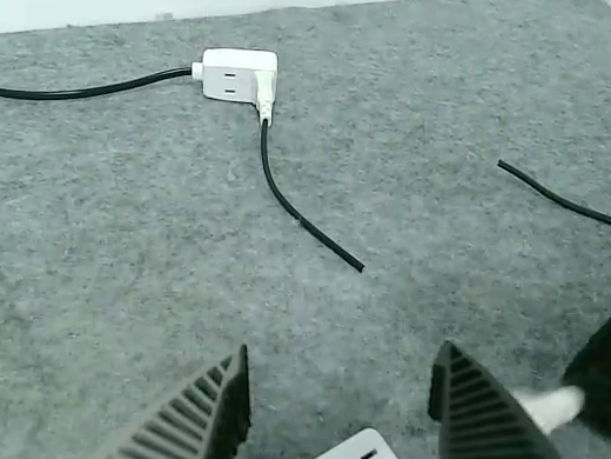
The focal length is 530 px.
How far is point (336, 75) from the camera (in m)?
0.432
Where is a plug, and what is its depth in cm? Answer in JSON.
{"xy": [234, 75], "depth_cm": 36.4}
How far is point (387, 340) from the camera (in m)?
0.253
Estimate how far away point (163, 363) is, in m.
0.227
